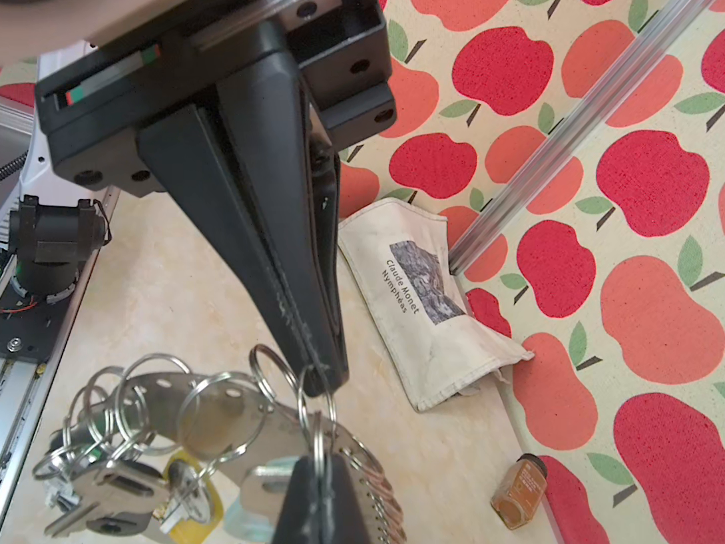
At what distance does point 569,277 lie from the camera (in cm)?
84.8

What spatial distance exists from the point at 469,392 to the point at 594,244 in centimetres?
32.3

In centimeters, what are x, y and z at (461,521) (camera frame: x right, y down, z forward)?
(12.7, 30.9, 65.3)

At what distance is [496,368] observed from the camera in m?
0.742

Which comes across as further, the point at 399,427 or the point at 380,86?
the point at 399,427

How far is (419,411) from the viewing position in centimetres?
73.4

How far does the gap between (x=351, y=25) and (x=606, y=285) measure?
30.53 inches

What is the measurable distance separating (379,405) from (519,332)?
1.173 feet

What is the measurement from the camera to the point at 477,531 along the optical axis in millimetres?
657

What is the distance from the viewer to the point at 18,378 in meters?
0.451

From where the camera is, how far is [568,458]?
784mm

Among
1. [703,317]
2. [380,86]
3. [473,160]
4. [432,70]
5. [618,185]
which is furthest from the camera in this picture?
[473,160]

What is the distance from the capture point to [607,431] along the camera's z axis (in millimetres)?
744

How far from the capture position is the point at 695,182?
70.4 cm

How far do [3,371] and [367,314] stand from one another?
1.738 feet

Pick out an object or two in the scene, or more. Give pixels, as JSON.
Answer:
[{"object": "keyring", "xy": [225, 415]}]

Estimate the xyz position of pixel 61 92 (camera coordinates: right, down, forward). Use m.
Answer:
(-0.087, -0.048, 0.116)

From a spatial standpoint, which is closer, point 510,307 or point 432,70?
point 432,70
